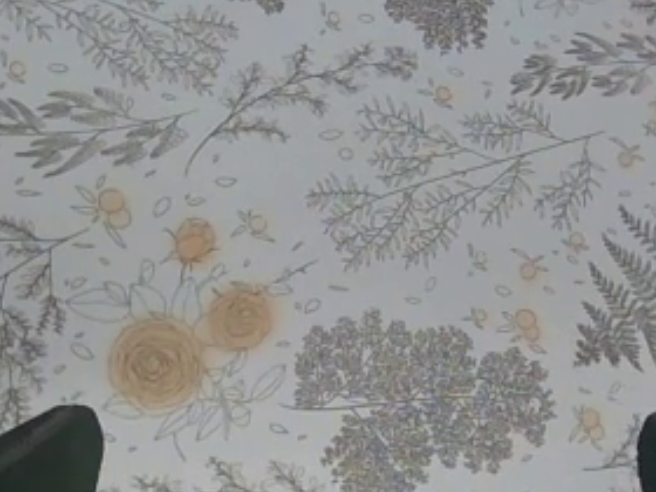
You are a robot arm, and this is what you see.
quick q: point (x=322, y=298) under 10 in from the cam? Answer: no
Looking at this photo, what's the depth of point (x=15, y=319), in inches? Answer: 14.8 in
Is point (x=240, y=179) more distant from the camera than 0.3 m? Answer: yes
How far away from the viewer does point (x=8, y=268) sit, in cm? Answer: 38.0 cm
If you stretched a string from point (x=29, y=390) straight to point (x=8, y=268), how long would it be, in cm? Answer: 5.0 cm
